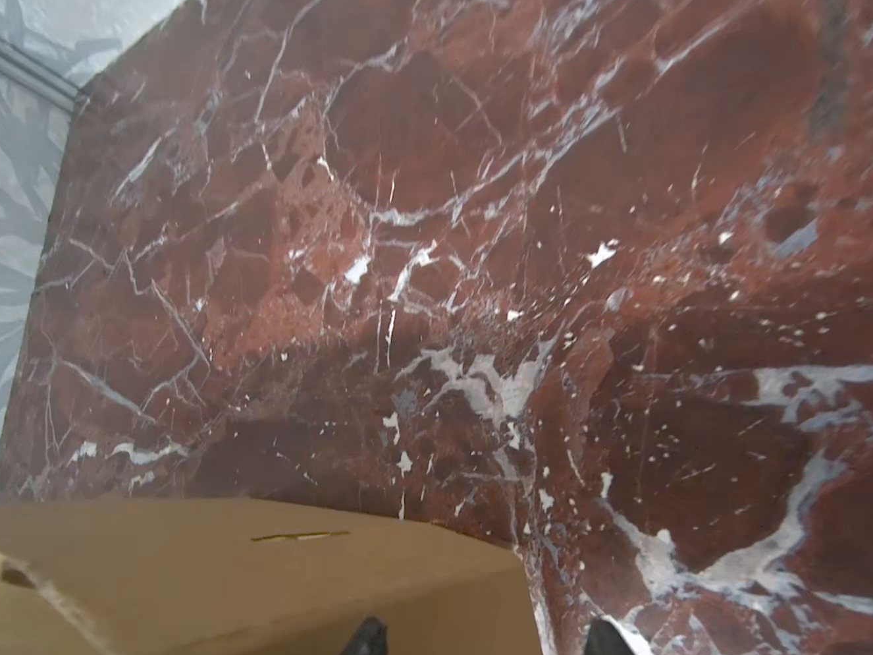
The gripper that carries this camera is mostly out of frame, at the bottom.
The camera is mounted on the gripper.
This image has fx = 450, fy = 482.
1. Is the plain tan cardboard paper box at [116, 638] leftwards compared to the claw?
yes
